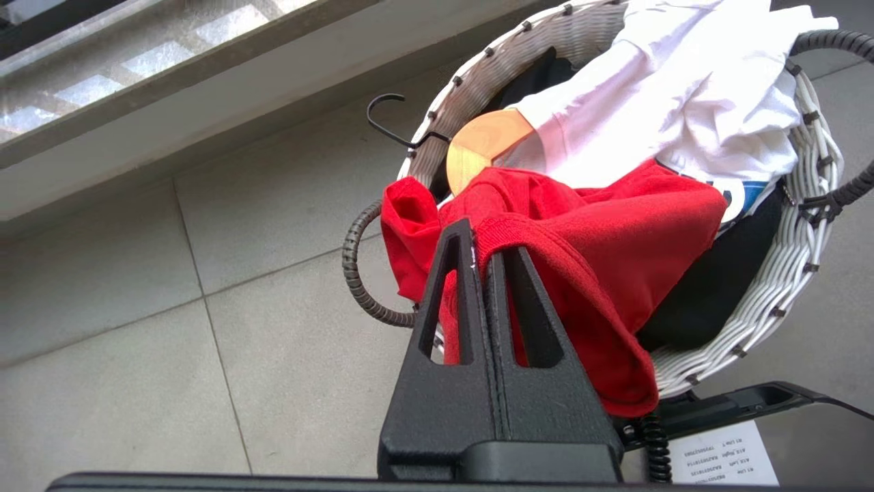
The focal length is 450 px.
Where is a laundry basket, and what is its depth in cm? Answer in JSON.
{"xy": [575, 28], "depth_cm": 41.6}
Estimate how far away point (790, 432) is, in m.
0.426
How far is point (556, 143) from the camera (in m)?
0.413
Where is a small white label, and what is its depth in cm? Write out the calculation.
Pixel: (717, 456)
Edge pixels: (671, 464), (766, 452)
Size in the image = sqrt((766 - 671)^2 + (464 - 452)^2) = 96 px
Actual size ≈ 8.9 cm
Distance = focal length * actual size / size in the image = 450 * 8.9 / 96 = 41.7 cm
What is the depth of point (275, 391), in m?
0.808
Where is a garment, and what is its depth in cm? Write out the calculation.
Pixel: (690, 316)
Edge pixels: (667, 345), (781, 207)
Size in the image = sqrt((781 - 667)^2 + (345 - 207)^2) = 179 px
Actual size ≈ 15.1 cm
Distance = focal length * actual size / size in the image = 450 * 15.1 / 179 = 38.0 cm
